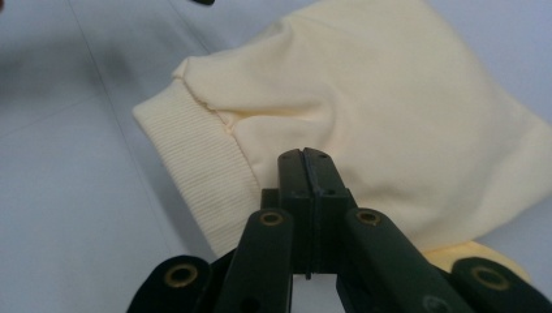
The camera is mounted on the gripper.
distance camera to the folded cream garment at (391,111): 0.145 m
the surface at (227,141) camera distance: 0.120 m
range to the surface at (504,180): 0.138 m
